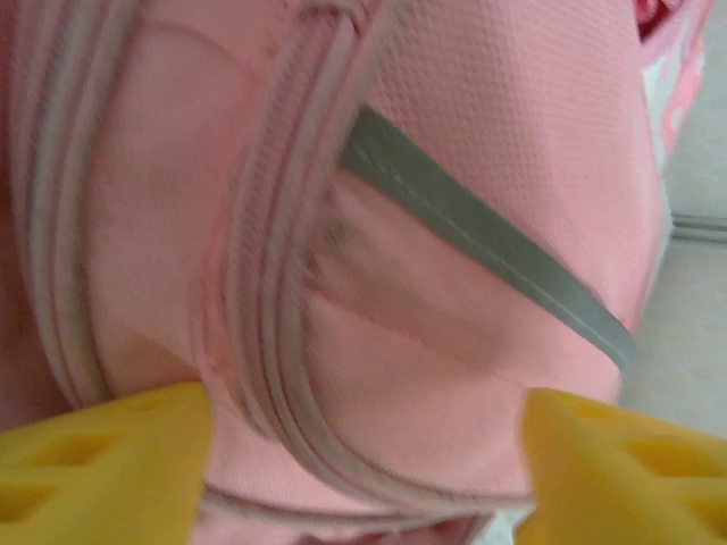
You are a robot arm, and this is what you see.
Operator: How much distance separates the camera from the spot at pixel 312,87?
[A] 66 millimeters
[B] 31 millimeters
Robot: A
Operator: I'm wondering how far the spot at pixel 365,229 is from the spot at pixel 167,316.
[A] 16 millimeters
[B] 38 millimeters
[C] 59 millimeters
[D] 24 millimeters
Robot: B
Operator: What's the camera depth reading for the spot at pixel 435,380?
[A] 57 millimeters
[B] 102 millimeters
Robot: B
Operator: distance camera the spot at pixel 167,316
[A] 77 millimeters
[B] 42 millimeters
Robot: A
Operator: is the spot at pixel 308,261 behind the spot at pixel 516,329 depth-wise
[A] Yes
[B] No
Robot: B
